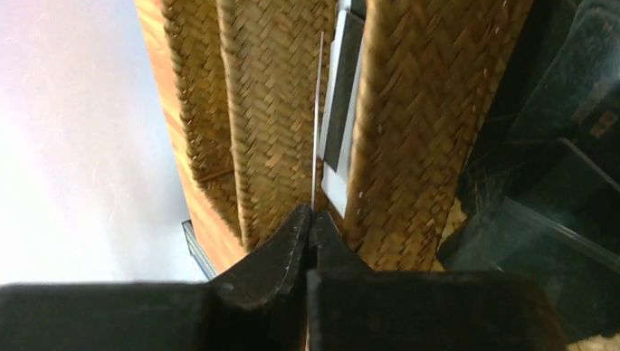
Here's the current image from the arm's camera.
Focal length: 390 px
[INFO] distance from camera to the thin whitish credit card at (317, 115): 207 millimeters
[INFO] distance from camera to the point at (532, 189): 125 millimeters
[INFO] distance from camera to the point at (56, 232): 650 millimeters
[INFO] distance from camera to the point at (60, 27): 525 millimeters
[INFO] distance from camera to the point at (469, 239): 157 millimeters
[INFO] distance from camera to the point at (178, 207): 761 millimeters
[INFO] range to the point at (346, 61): 175 millimeters
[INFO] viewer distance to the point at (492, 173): 137 millimeters
